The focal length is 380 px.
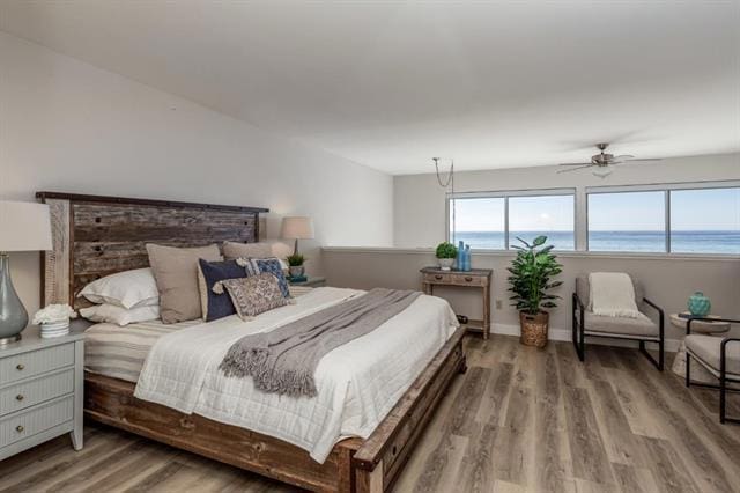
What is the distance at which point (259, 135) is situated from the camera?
171 inches

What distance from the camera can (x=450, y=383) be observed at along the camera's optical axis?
3176mm

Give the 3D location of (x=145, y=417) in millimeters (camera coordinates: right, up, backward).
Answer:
(-1274, -966, -2180)

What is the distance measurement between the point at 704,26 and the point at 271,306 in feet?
10.4

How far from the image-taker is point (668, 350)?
158 inches

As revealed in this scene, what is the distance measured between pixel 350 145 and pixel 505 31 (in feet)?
10.3

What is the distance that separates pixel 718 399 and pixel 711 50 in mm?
2461

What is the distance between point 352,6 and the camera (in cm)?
203

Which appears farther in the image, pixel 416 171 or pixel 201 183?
pixel 416 171

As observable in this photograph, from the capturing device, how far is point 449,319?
130 inches

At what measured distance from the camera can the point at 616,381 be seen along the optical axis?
327cm

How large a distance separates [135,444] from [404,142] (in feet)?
13.7

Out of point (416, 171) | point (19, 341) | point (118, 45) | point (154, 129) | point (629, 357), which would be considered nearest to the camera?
point (19, 341)

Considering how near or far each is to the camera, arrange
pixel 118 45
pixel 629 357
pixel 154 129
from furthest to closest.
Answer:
pixel 629 357, pixel 154 129, pixel 118 45

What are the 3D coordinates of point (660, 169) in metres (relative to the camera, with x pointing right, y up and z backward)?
(4.67, 1.23, -6.18)

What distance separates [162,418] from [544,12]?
3.04 meters

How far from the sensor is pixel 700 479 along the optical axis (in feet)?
6.44

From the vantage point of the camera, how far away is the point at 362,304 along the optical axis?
9.66ft

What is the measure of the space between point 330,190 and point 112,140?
3.16 metres

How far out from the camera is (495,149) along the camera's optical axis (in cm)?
545

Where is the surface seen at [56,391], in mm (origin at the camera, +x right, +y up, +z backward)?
(-1717, -794, -2105)

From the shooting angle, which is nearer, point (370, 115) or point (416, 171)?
point (370, 115)

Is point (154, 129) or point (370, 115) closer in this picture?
point (154, 129)
